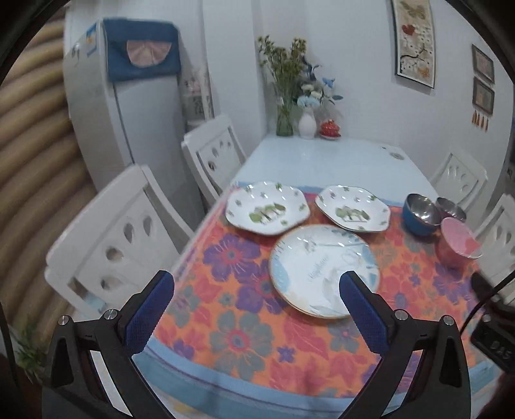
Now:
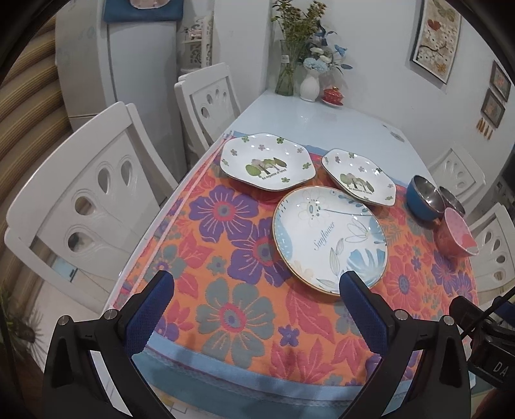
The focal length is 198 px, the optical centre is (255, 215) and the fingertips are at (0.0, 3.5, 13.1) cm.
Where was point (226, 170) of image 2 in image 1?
[231, 220]
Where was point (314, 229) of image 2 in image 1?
[309, 263]
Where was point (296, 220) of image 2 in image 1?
[293, 257]
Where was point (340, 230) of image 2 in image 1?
[333, 261]
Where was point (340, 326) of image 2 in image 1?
[334, 344]
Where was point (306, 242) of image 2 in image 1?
[302, 275]
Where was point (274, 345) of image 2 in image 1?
[273, 362]
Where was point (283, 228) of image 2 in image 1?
[281, 265]
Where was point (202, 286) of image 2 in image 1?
[214, 316]
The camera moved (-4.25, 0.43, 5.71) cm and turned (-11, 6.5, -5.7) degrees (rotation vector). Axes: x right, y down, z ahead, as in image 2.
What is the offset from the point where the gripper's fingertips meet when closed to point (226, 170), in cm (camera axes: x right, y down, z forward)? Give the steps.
Match in image 1: (231, 220)
Lens distortion: small
Without the rotation = (231, 220) rotated by (11, -6.5, 5.7) degrees = (209, 178)
Disparity in x = 209 - 226 = -17 px
Pixels from centre = 209 - 255 = -46 px
Depth = (focal length * move right - pixels from centre * move ahead) / disparity = (198 * (-4.25) - (-46) * 5.71) / (-17) = (-841.5 - (-262.66)) / (-17) = -578.84 / (-17) = 34.0 cm
Right of the camera ~ -5.2 cm
Down from the camera ~ -8.0 cm
Offset = (right, down, depth) - fingertips = (-5.2, -8.0, 34.0) - (0.0, 3.5, 13.1) = (-5.2, -11.5, 20.9) cm
Would closing now pinch that exact spot? no
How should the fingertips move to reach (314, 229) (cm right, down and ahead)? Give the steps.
Match in image 1: (309, 263)
Lens distortion: small
Without the rotation = (309, 263) rotated by (11, -6.5, 5.7) degrees = (281, 227)
Disparity in x = 281 - 314 = -33 px
Pixels from centre = 281 - 255 = 26 px
Depth = (focal length * move right - pixels from centre * move ahead) / disparity = (198 * (-4.25) - 26 * 5.71) / (-33) = (-841.5 - 148.46) / (-33) = -989.96 / (-33) = 30.0 cm
Right of the camera ~ 9.3 cm
Down from the camera ~ 2.3 cm
Offset = (right, down, depth) - fingertips = (9.3, 2.3, 30.0) - (0.0, 3.5, 13.1) = (9.3, -1.2, 16.9) cm
Would closing now pinch that exact spot? no
